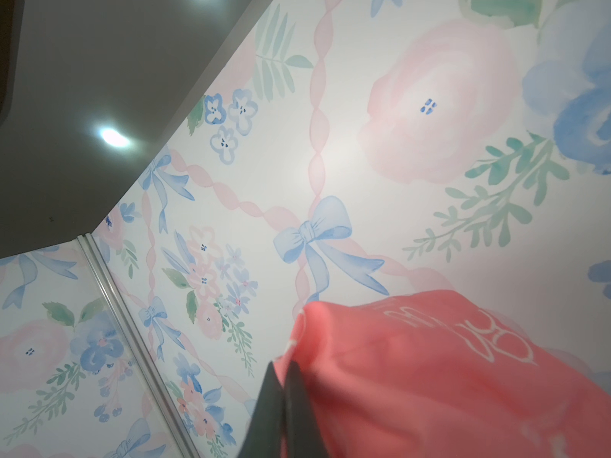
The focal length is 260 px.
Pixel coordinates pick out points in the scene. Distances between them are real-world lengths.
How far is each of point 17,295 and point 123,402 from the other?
14.70 inches

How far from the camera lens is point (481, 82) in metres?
0.267

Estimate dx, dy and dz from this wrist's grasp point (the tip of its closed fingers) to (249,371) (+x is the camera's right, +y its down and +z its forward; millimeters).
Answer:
(-116, 240, 456)

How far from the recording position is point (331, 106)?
0.338 metres

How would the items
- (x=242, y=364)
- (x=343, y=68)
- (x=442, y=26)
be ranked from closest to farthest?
1. (x=442, y=26)
2. (x=343, y=68)
3. (x=242, y=364)

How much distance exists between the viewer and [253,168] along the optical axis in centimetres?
42.0

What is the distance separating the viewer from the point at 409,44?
0.932 ft

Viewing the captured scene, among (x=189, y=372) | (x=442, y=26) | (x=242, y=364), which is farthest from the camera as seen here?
(x=189, y=372)

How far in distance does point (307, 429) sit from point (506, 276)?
318mm

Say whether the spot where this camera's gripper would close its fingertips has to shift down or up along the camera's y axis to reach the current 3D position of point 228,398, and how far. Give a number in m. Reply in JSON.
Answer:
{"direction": "down", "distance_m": 0.335}

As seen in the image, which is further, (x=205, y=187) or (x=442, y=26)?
(x=205, y=187)

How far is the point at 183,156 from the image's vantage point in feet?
1.604

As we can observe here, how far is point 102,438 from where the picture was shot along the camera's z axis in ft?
2.003

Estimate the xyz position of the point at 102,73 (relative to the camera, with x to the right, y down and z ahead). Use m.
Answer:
(-1.117, -0.804, 1.317)

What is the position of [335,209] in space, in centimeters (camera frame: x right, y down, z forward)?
(4.0, -2.6, 37.2)

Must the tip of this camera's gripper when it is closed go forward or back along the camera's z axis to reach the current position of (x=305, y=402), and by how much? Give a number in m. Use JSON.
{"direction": "back", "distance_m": 0.020}

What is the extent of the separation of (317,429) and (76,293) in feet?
2.918

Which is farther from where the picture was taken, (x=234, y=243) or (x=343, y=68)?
(x=234, y=243)

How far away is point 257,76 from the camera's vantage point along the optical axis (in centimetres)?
37.5

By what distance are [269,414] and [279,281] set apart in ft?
1.273

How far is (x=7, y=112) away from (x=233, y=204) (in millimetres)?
1850

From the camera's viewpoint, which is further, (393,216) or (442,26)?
(393,216)

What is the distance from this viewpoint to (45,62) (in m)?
1.183

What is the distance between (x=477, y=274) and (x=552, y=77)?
0.187m

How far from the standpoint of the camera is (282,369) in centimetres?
8.7

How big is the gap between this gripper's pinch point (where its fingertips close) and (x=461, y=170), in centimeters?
28.7

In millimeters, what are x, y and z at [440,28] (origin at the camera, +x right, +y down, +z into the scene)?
(133, -188, 270)
